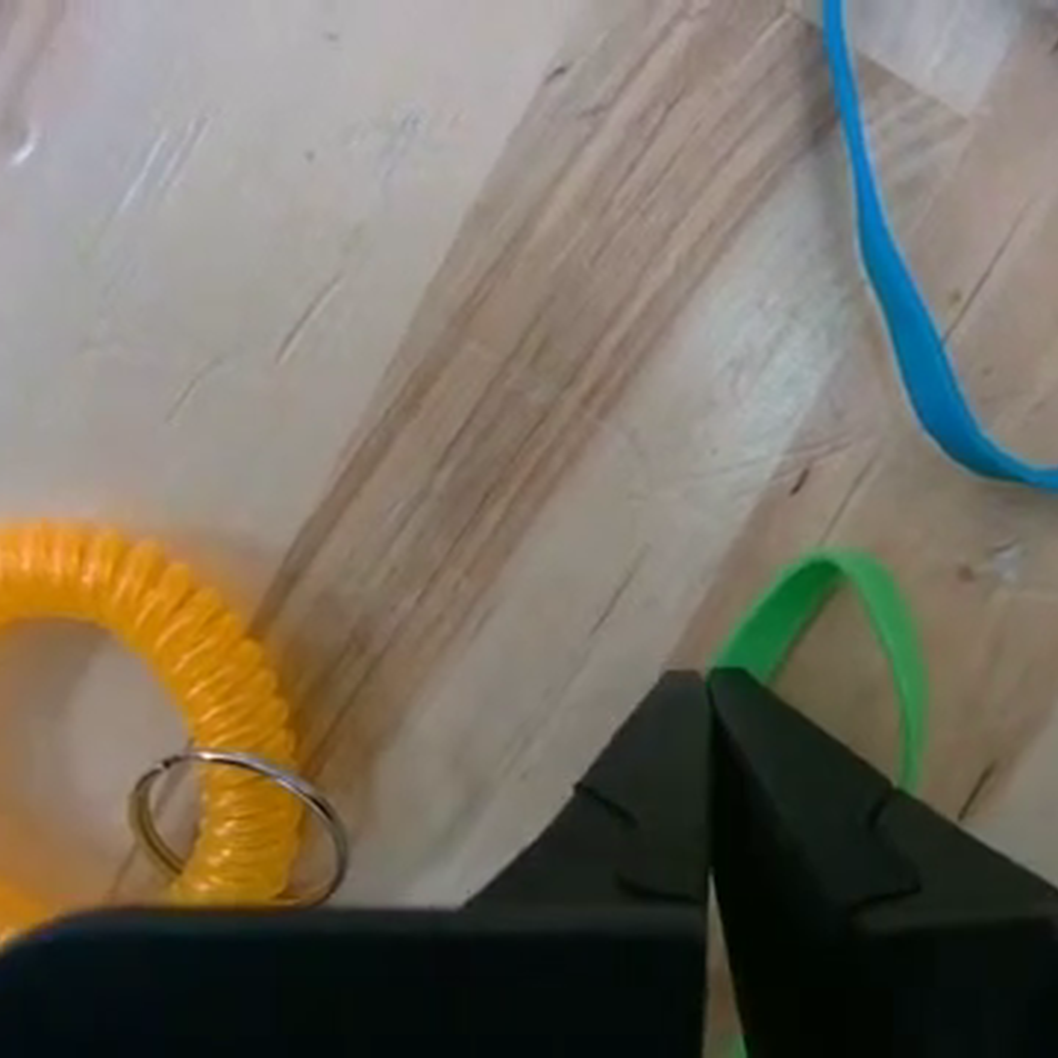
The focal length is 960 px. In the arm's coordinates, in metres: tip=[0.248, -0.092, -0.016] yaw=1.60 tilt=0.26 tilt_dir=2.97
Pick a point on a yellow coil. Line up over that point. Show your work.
Yellow coil: at (19, 571)
Where the gripper would land: (705, 700)
Gap right in the image: about -0.074 m
Gap up in the image: about 0.017 m
Image right, in the arm's axes = (cos(yaw), sin(yaw)) = (cos(1.60), sin(1.60)) = (-0.029, 1.000)
Image up, in the arm's axes = (-sin(yaw), cos(yaw)) = (-1.000, -0.029)
Move = gap right * image right + gap up * image up = -0.074 * (-0.029, 1.000) + 0.017 * (-1.000, -0.029) = (-0.015, -0.074) m
Target = tip + move = (0.248, -0.092) + (-0.015, -0.074) = (0.233, -0.166) m
Distance to move = sqrt((-0.015)^2 + (-0.074)^2) = 0.076 m
Lined up before the move (within 0.02 m)? 0.076 >= 0.02, so no
